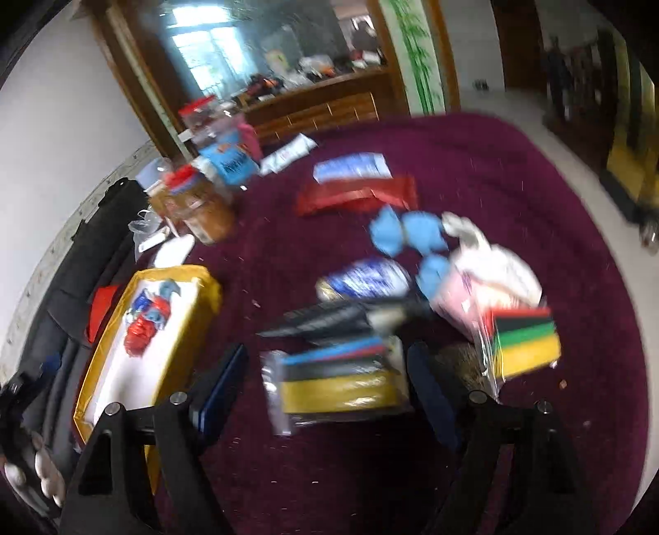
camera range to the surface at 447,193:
313 mm
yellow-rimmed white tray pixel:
123,358
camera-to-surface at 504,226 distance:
249 mm
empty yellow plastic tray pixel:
not visible
